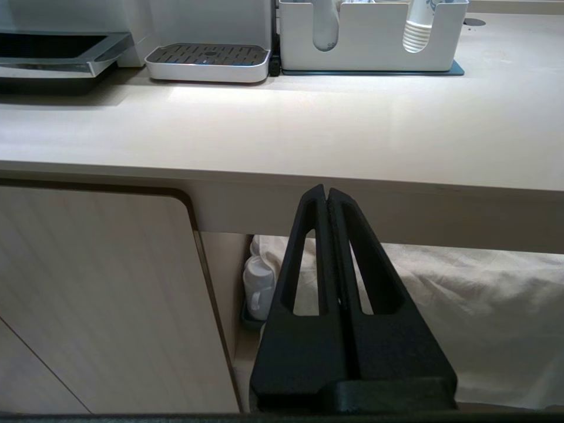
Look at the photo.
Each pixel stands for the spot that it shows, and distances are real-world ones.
**Question:** Measure how far the spot at pixel (239, 103) and the spot at pixel (459, 177) are from each other. Round it.
**Answer:** 31 centimeters

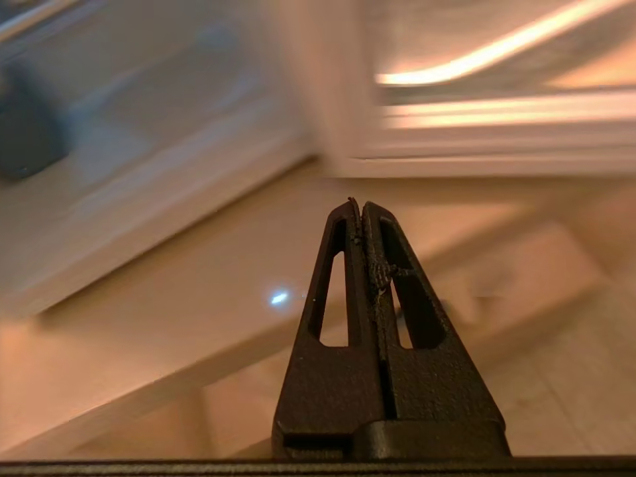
**Question:** Measure how far the spot at pixel (175, 125) and the spot at pixel (117, 126) are from each other. Round it.
**Answer:** 7 centimeters

